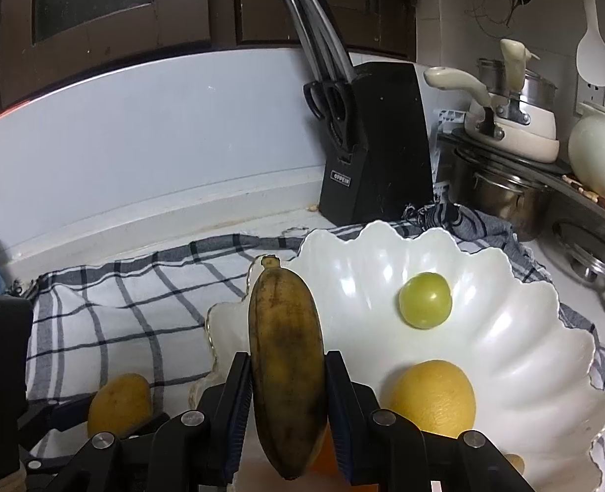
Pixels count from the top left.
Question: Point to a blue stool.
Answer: This photo doesn't show any blue stool.

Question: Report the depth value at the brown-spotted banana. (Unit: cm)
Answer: Maybe 9.5 cm.

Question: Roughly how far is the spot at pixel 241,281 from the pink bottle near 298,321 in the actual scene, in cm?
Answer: The camera can't see the pink bottle from here.

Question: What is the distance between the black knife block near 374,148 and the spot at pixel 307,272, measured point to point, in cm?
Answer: Estimated: 19.2 cm.

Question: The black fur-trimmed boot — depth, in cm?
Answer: I can't see the black fur-trimmed boot here.

